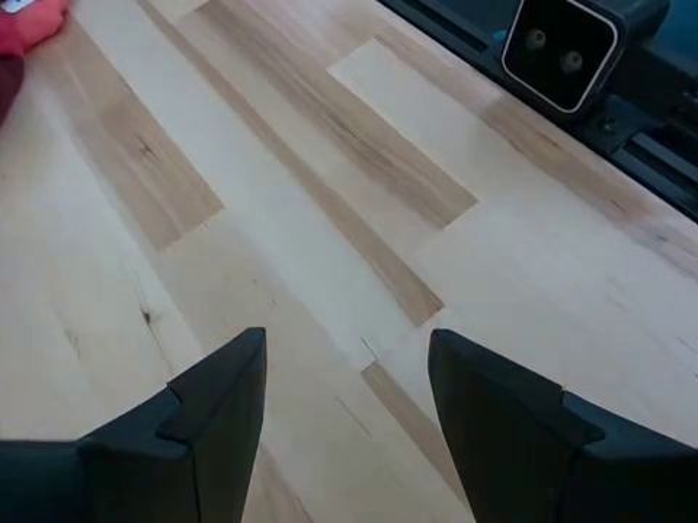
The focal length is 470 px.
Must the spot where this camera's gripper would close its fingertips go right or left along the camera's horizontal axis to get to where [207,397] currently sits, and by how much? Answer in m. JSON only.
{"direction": "left", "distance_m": 0.021}

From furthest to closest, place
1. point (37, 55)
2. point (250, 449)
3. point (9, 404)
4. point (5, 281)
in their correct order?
point (37, 55), point (5, 281), point (9, 404), point (250, 449)

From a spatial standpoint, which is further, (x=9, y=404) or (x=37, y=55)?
(x=37, y=55)

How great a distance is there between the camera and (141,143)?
239mm

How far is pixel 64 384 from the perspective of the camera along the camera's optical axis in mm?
186

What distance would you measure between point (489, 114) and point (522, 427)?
0.627ft

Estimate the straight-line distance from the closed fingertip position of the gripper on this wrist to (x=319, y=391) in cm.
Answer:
7.6

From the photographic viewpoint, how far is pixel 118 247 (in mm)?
212

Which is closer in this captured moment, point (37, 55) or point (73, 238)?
point (73, 238)

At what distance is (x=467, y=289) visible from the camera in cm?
19.3

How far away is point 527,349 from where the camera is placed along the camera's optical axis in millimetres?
181

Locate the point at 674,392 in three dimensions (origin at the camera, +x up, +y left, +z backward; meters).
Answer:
(-0.046, -0.112, -0.172)

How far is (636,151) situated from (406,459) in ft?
0.54

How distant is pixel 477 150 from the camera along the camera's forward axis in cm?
22.2

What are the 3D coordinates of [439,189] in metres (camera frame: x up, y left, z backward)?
(0.032, -0.040, -0.214)

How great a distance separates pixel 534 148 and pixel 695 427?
0.405ft

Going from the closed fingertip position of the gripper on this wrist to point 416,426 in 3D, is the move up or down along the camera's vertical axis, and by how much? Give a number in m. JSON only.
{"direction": "down", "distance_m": 0.039}

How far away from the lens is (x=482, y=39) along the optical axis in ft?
0.82

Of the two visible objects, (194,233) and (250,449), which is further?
(194,233)

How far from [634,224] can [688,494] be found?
7.12 inches

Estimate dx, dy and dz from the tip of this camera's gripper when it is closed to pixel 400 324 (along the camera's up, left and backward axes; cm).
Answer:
(-0.5, -2.0, -7.9)

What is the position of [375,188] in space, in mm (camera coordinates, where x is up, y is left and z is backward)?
(33, -12, -217)

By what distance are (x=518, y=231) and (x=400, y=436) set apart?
97 millimetres

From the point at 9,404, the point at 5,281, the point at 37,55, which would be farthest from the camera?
the point at 37,55

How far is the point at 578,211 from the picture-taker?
0.672ft

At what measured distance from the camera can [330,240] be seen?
207 mm

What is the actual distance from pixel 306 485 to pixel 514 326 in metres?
0.10
